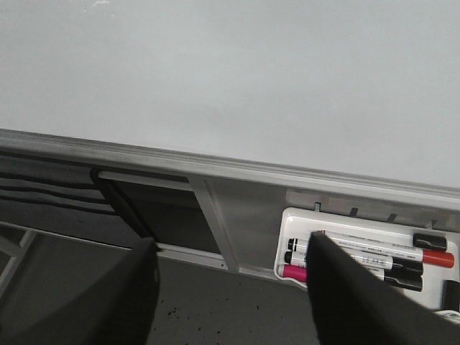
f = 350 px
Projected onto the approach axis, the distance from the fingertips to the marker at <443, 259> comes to 21.7 cm.
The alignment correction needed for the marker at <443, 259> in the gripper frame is 22.6 cm right and 15.5 cm down.
